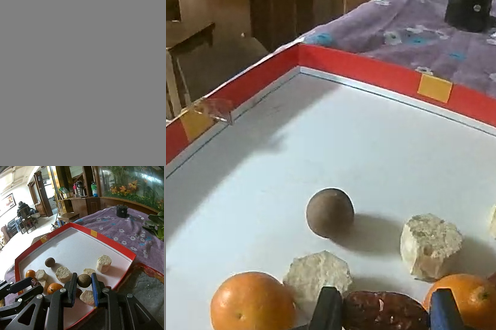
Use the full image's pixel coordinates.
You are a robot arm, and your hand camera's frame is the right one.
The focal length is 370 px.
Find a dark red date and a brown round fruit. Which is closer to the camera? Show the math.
Dark red date: pixel (386, 320), depth: about 11.6 cm
Brown round fruit: pixel (331, 212), depth: about 17.2 cm
Depths: 11.6 < 17.2
Answer: dark red date
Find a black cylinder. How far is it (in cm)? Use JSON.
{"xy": [470, 5], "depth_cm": 41.8}
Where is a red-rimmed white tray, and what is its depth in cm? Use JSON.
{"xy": [437, 89], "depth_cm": 27.0}
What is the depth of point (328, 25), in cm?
38.0
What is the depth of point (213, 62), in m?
1.063
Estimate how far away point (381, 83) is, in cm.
28.6
